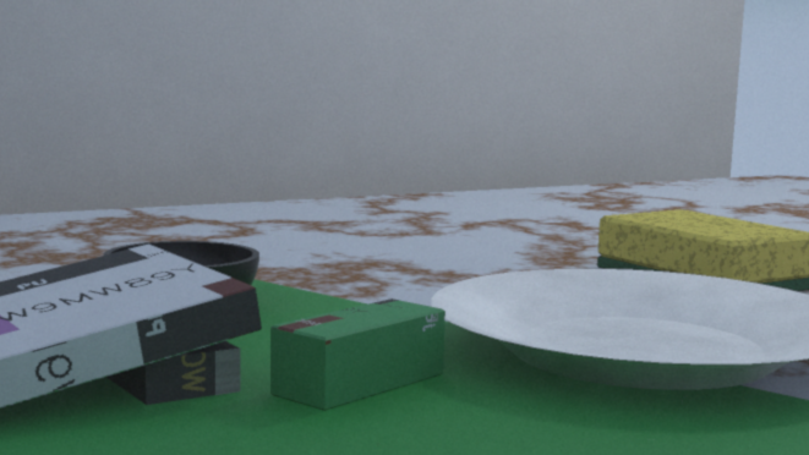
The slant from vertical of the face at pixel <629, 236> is 0°.
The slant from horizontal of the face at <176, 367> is 90°.
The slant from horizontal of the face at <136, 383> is 90°.
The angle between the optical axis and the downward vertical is 81°.
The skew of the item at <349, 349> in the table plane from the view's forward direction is 39°.
